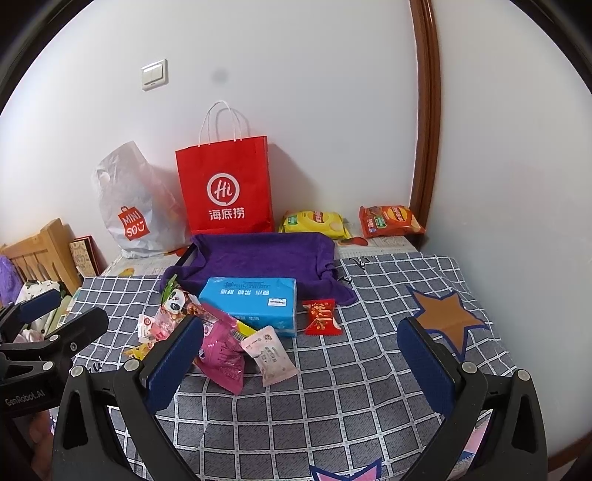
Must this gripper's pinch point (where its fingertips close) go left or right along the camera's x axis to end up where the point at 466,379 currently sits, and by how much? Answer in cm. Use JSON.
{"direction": "right", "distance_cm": 5.6}

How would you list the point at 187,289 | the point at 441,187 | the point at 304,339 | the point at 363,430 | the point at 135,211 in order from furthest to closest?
the point at 441,187 → the point at 135,211 → the point at 187,289 → the point at 304,339 → the point at 363,430

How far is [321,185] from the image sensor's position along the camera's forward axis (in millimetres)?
655

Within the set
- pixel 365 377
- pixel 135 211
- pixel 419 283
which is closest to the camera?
pixel 365 377

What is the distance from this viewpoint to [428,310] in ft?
1.182

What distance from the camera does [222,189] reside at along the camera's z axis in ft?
1.721

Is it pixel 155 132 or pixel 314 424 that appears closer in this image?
pixel 314 424

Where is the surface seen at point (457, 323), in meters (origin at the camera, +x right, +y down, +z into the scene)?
(0.274, 0.125, 0.316)

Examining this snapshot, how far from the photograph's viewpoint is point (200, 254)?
0.517 metres

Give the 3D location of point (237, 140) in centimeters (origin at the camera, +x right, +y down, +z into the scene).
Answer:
(-14.5, -25.4, 46.4)

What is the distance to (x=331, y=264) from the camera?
0.436 meters

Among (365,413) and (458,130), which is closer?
(365,413)

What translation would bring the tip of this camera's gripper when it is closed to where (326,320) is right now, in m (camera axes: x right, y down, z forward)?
(0.039, 0.071, 0.215)

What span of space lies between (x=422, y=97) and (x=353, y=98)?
0.220 metres

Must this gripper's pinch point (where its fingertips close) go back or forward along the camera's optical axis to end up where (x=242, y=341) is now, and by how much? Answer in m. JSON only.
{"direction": "forward", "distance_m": 0.151}

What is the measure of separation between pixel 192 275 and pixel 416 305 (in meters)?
0.469

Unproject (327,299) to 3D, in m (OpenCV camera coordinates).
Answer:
(0.047, 0.084, 0.399)

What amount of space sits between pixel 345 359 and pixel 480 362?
0.749 feet

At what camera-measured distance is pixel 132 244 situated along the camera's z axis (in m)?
0.520

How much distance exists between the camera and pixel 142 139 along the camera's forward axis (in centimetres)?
50.7

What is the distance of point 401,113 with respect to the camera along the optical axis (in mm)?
542

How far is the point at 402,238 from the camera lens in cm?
62.2

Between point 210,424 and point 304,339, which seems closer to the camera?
point 210,424

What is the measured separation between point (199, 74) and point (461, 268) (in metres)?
0.896

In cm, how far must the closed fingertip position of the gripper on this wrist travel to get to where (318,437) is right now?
19.2

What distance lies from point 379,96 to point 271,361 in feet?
2.254

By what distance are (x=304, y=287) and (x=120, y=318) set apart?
0.380m
